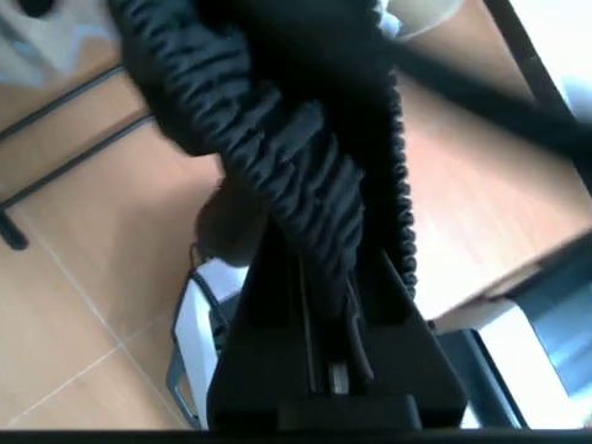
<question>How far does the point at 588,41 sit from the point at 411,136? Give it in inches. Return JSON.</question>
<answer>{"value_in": 23.5}</answer>
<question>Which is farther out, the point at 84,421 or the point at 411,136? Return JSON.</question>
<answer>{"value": "point at 411,136"}</answer>
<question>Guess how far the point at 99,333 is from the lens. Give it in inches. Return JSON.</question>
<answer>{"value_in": 45.5}</answer>
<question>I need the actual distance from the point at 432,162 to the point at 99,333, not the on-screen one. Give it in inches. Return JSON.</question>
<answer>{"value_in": 47.0}</answer>
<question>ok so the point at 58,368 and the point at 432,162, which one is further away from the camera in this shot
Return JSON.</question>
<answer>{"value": "point at 432,162"}</answer>
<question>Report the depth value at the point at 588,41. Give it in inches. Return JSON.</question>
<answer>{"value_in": 50.6}</answer>
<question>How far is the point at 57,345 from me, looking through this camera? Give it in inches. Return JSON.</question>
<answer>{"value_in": 44.3}</answer>
